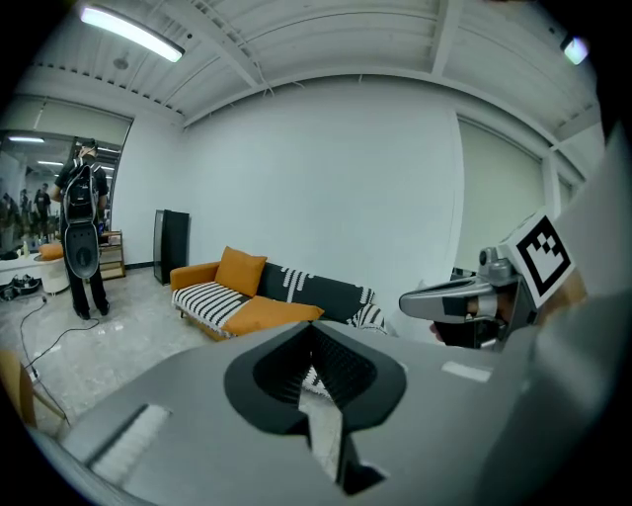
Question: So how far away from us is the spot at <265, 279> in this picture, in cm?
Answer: 137

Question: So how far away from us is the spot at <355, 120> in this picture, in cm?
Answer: 109

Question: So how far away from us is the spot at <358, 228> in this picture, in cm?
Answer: 118

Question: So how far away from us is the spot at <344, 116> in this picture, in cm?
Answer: 111

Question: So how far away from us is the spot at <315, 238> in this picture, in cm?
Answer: 129

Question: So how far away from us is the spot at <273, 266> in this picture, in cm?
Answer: 139

